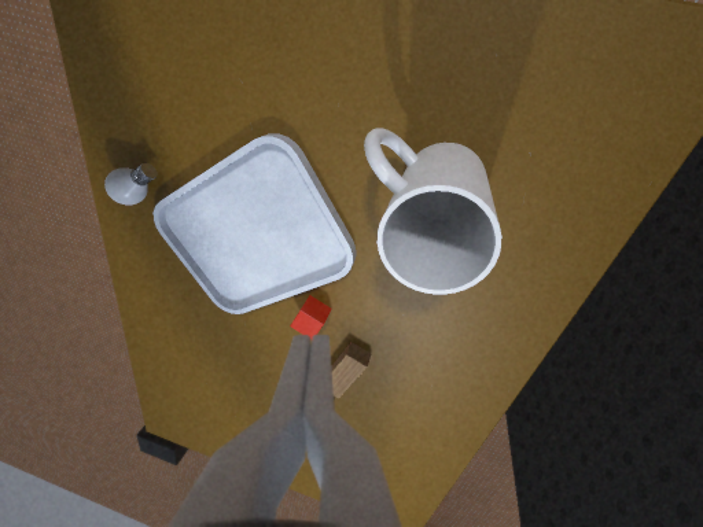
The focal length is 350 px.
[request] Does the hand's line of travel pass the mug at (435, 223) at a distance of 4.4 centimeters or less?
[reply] no
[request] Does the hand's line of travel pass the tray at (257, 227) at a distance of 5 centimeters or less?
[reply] no
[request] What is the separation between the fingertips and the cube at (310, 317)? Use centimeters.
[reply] approx 26.8 centimeters
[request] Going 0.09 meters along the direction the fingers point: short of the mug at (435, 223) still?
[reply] yes
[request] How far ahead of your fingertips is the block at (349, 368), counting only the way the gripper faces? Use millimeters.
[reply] Roughly 224 millimeters.
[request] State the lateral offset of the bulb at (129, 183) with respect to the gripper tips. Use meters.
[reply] About 0.198 meters to the left.
